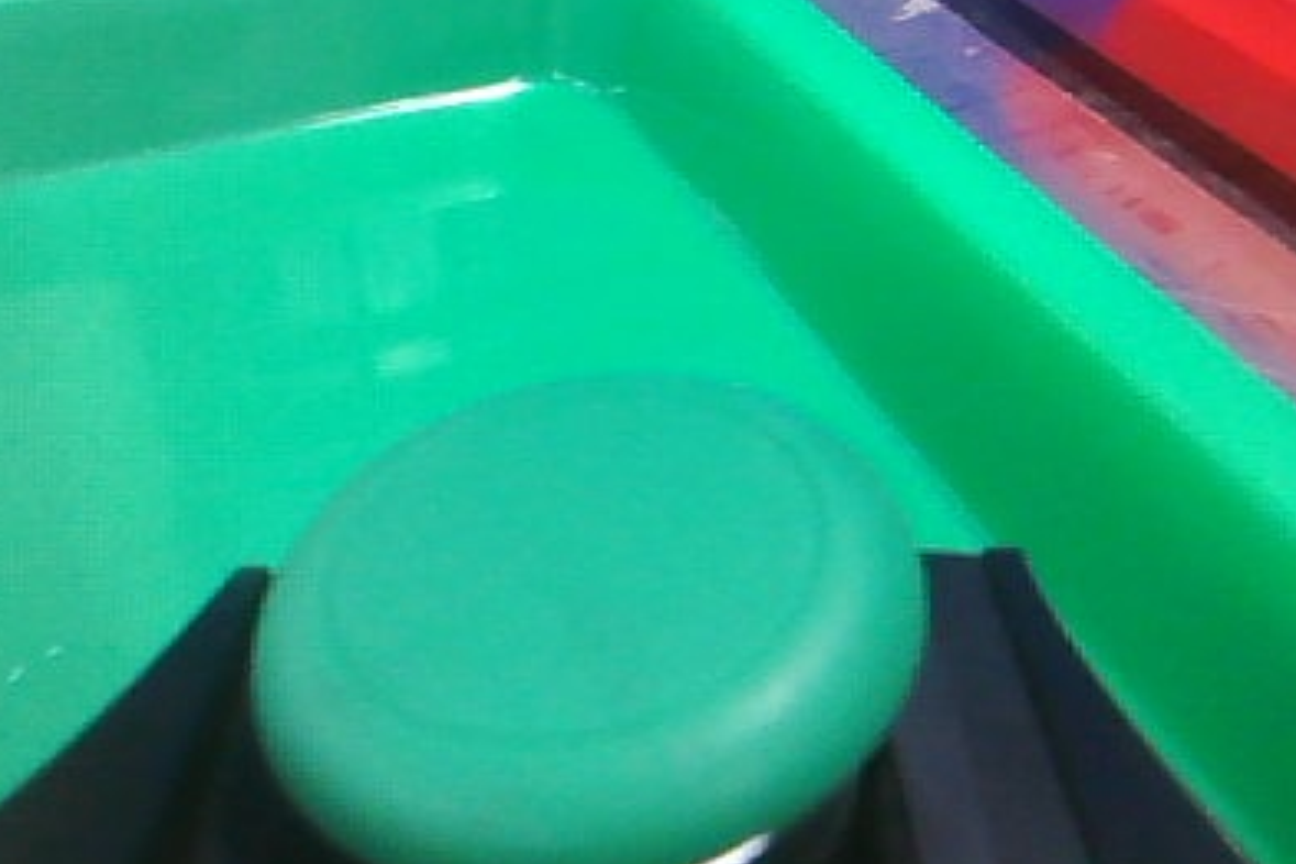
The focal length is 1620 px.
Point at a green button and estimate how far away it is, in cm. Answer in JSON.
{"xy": [591, 634], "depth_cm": 8.5}
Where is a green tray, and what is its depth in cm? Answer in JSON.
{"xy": [28, 278], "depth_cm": 25.5}
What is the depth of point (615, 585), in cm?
8.8
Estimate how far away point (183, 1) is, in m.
0.27
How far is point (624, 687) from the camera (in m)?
0.08
